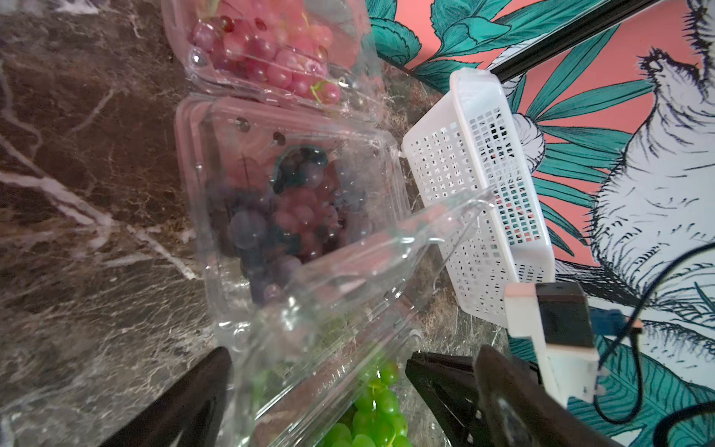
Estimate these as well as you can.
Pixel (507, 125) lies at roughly 46 centimeters from the camera.
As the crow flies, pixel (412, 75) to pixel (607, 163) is 39 centimeters.
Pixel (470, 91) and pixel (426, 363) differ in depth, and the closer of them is pixel (426, 363).
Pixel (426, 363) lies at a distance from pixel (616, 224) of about 50 centimeters.
